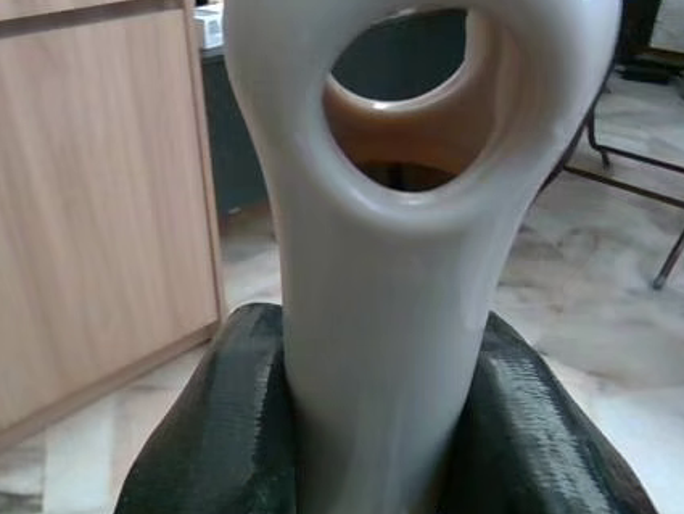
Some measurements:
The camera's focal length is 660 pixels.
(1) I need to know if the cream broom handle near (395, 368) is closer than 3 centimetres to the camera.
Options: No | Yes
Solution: No
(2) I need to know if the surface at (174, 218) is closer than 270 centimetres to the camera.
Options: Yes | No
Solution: Yes
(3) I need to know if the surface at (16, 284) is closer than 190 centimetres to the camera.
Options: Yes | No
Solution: Yes
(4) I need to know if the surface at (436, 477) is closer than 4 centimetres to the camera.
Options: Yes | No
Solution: No
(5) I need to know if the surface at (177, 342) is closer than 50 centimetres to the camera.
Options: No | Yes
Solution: No
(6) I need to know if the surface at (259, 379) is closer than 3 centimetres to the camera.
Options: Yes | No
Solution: No
